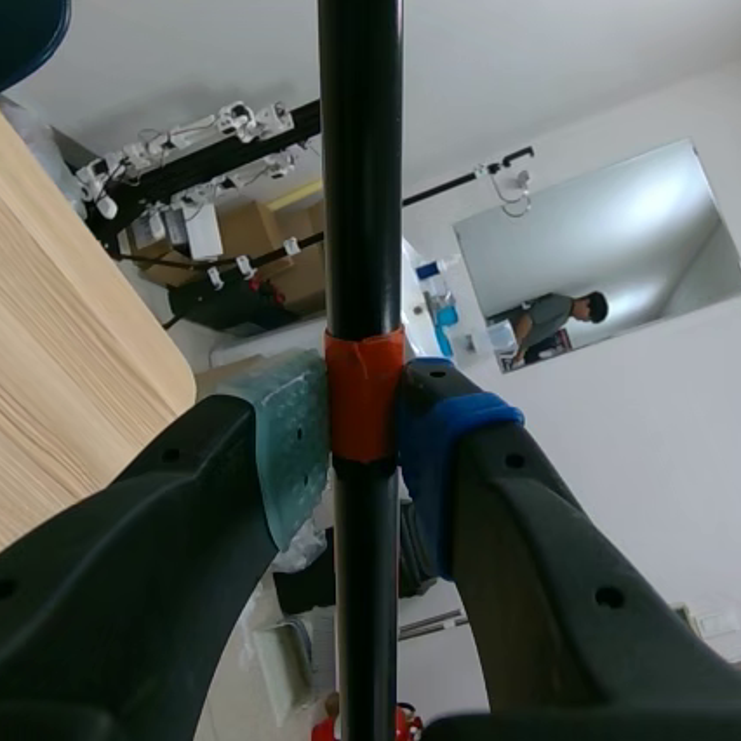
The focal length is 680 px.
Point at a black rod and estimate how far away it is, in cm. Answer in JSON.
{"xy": [360, 207], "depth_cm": 10.6}
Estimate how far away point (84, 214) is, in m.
1.882
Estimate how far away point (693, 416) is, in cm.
248.0
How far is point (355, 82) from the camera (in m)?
0.099
